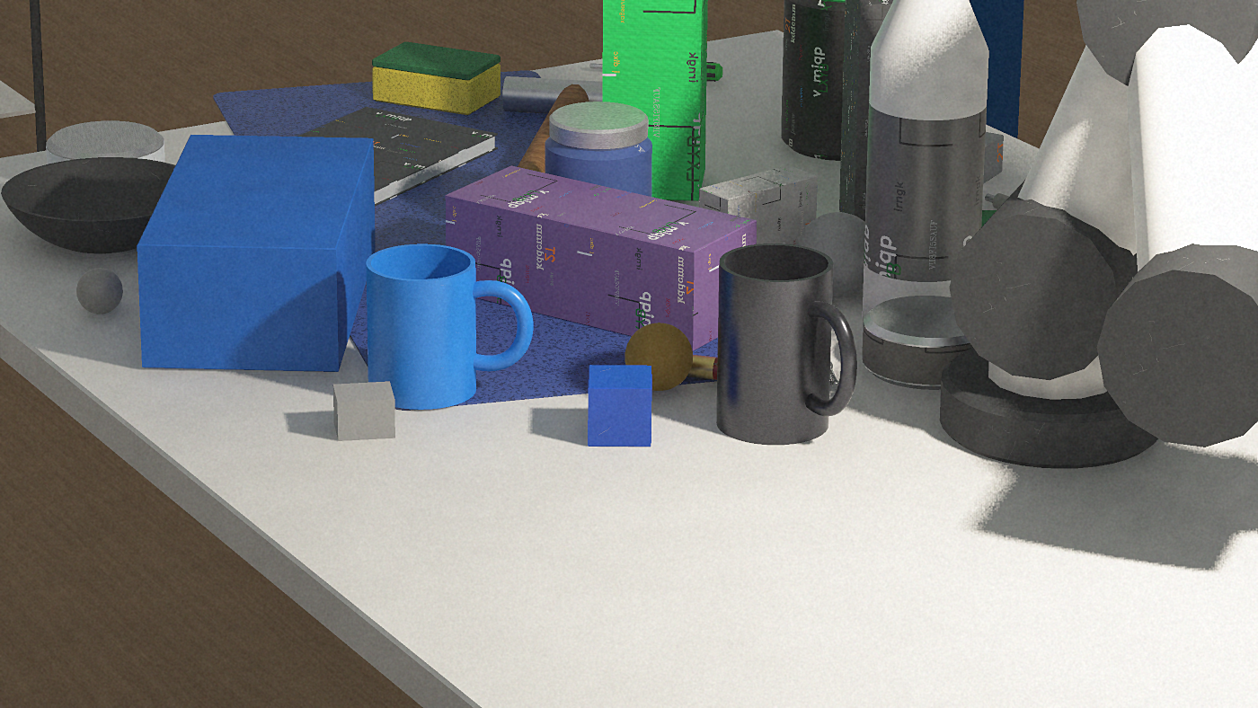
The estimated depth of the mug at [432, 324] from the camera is 7.7 ft.
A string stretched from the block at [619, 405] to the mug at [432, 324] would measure 0.4 ft.
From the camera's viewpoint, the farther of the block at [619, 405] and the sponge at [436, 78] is the sponge.
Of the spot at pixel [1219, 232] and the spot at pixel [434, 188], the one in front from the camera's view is the spot at pixel [1219, 232].
